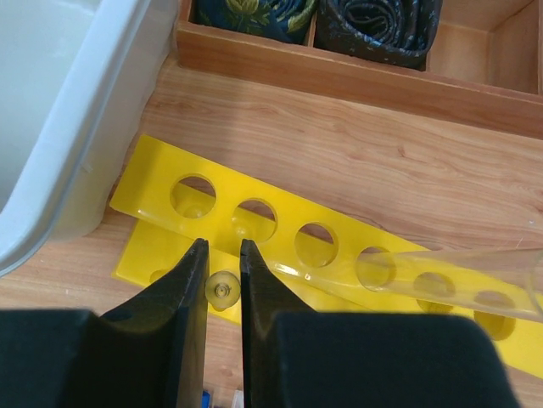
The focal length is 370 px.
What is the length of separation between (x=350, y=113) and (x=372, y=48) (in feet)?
0.225

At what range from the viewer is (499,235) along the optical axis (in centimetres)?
30.1

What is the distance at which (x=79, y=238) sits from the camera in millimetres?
241

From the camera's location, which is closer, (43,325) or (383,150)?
(43,325)

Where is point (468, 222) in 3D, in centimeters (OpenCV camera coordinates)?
(15.4, 1.4, 29.8)

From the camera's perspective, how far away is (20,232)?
0.345 ft

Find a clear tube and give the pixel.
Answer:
[222,289]

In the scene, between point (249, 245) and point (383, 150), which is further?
point (383, 150)

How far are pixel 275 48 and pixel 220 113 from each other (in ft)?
0.211

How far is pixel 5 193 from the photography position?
0.234 metres

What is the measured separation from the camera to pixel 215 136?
0.892ft

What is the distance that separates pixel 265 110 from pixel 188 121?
0.195 feet

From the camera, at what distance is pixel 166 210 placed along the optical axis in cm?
17.2

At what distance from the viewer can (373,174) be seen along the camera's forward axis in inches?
11.42

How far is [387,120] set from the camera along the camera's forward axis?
30.0cm

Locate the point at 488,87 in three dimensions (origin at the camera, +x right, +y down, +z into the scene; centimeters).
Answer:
(15.0, -8.1, 26.5)

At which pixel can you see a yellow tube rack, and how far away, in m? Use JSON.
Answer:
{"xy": [326, 255], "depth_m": 0.192}

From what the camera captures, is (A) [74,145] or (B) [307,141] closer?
(A) [74,145]

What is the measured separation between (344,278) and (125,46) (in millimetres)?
143
